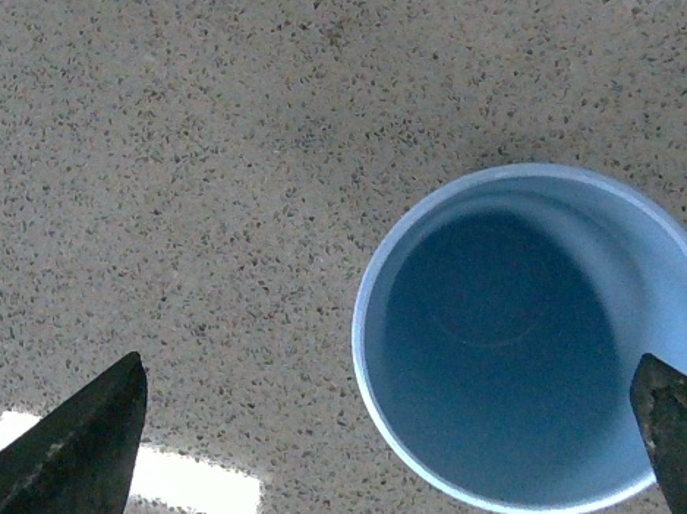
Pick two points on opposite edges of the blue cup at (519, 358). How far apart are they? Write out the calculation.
Actual span ≈ 7.6 cm
Edges: (430, 483), (638, 193)
Span in the image = √((638 - 430)² + (483 - 193)²) = 357 px
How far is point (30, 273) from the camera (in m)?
0.26
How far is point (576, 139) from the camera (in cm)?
22.2
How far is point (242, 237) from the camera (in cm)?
24.1
